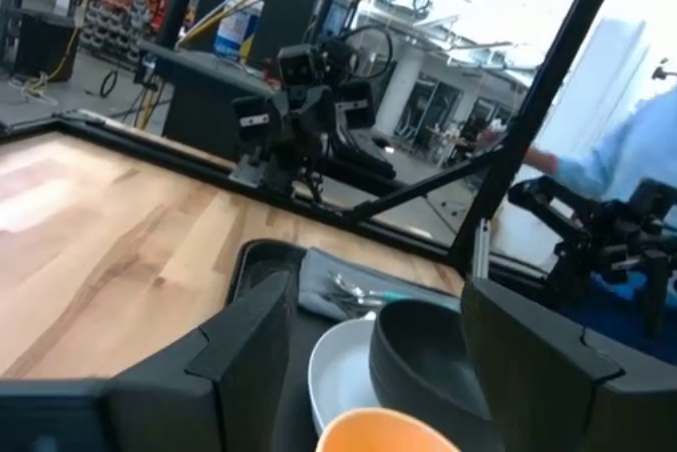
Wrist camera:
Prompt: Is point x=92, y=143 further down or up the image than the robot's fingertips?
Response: Up.

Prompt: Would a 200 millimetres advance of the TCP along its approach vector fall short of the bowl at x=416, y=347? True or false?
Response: True.

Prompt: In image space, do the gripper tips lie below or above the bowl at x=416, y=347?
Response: Above.

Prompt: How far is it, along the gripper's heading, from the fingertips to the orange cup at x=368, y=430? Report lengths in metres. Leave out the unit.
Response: 0.078

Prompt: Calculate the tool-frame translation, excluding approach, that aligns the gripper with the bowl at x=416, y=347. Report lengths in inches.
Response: 2.5 to the right, 8.0 down

